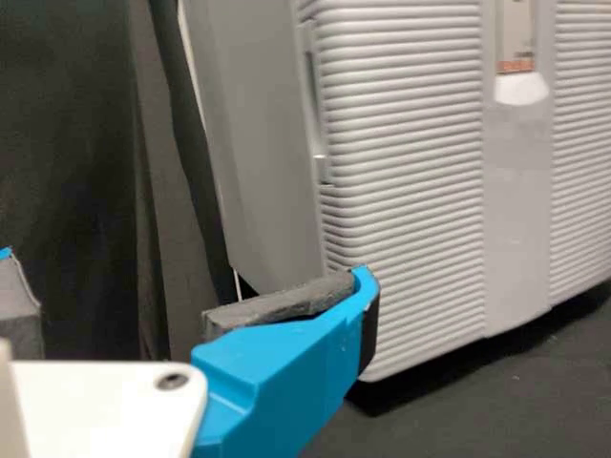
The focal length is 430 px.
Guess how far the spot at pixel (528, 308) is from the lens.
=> 0.376 m
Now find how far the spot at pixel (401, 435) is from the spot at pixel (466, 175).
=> 0.201 m
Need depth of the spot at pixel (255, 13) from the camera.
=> 0.336 m
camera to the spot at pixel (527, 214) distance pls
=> 0.355 m
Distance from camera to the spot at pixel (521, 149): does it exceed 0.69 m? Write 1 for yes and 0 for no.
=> 0
